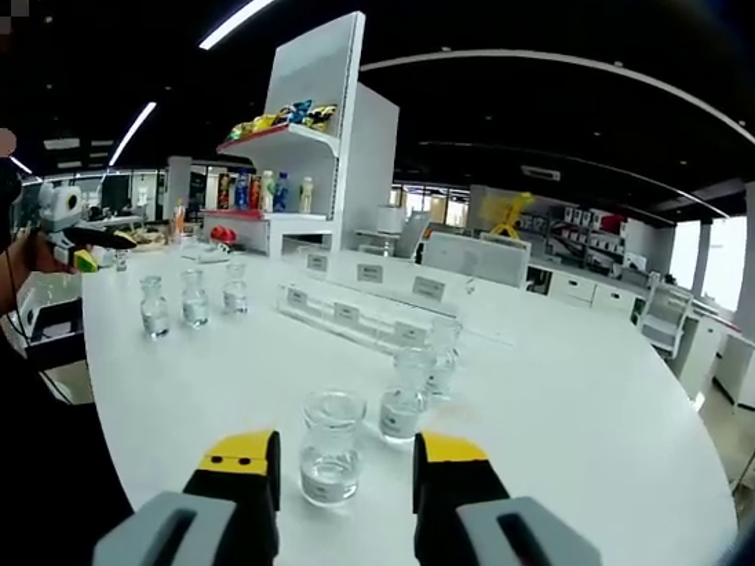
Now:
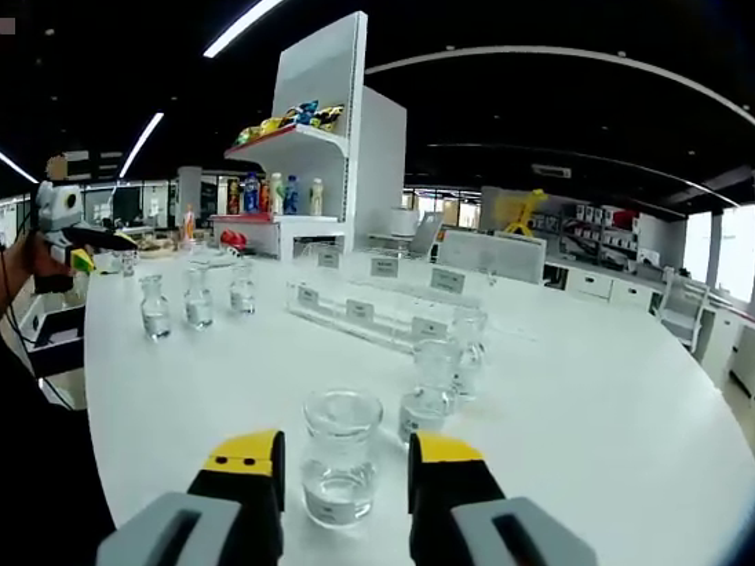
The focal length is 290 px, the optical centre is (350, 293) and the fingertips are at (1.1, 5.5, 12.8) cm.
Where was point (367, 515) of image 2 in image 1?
[353, 495]
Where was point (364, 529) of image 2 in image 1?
[351, 507]
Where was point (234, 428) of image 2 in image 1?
[230, 426]
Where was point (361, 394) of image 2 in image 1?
[350, 395]
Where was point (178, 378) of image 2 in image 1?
[179, 375]
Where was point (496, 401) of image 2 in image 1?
[471, 401]
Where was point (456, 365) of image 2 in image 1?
[432, 368]
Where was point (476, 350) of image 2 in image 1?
[450, 355]
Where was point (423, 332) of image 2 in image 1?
[404, 336]
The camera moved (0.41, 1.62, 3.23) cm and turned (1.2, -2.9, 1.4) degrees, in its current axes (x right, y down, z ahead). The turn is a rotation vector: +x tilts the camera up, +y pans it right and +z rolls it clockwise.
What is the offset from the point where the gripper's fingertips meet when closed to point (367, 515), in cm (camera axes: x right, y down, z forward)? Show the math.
Same point in image 1: (353, 495)
Lens distortion: too large to triangulate
Estimated depth ≈ 14.7 cm
Right of the camera ≈ 1.1 cm
Down from the camera ≈ 14.4 cm
Offset = (right, down, depth) - fingertips = (1.1, 14.4, 14.7) - (1.1, 5.5, 12.8) = (0.0, 8.9, 1.9) cm
Between the fingers? no
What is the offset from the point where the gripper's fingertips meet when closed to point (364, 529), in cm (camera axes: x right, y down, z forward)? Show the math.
Same point in image 1: (351, 507)
Lens distortion: too large to triangulate
Estimated depth ≈ 13.6 cm
Right of the camera ≈ 0.9 cm
Down from the camera ≈ 14.7 cm
Offset = (right, down, depth) - fingertips = (0.9, 14.7, 13.6) - (1.1, 5.5, 12.8) = (-0.2, 9.2, 0.8) cm
Between the fingers? no
